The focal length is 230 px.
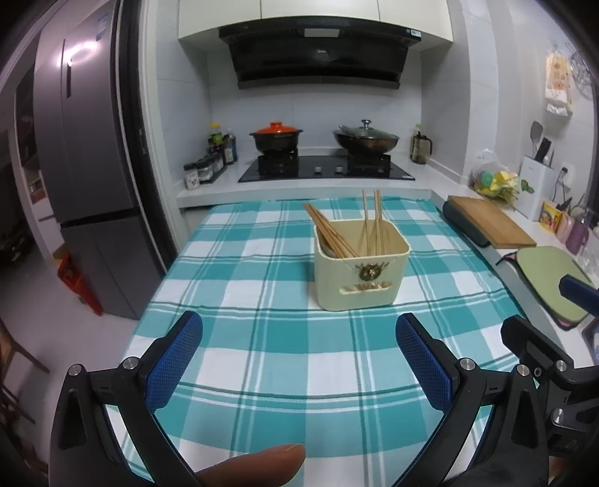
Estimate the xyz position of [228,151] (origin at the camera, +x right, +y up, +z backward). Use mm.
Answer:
(-376, 532, -1155)

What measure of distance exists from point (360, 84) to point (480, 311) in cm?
123.9

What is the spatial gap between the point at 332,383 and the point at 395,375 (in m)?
0.101

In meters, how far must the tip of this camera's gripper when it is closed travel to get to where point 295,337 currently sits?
0.272

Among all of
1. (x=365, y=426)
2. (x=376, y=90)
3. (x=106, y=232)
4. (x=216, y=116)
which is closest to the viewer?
(x=365, y=426)

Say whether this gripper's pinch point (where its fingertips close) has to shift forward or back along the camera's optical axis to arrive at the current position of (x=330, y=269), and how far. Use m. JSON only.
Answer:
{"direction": "forward", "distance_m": 0.233}

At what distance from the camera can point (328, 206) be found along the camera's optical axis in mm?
785

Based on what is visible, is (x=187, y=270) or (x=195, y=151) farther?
(x=195, y=151)

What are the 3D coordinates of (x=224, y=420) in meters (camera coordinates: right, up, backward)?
(-0.103, -0.244, -0.249)

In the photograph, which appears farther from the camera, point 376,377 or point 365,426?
point 376,377

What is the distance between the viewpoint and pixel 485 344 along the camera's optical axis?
30.0cm

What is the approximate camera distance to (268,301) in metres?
0.449

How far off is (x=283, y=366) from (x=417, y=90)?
59.42 inches

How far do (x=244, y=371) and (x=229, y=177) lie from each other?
2.834 ft

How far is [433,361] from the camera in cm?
6.8

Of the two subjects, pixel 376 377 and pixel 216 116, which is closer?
pixel 376 377

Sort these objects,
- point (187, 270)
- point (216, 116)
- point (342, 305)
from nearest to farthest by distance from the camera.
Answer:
point (342, 305), point (187, 270), point (216, 116)

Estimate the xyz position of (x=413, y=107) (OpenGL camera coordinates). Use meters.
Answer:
(0.693, 0.840, -1.073)

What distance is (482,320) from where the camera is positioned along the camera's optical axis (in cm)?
34.8

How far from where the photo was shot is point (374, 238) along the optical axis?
0.469 metres

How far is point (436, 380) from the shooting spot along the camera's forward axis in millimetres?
64

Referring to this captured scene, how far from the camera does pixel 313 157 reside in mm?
1186

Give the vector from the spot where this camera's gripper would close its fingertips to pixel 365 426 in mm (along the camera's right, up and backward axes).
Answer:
(93, -208, -106)

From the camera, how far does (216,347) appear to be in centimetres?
35.6

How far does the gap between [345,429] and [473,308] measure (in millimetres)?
359

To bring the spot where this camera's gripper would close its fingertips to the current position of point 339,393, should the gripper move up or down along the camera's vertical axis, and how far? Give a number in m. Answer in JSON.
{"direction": "down", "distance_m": 0.176}

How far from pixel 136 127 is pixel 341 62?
96.8 centimetres
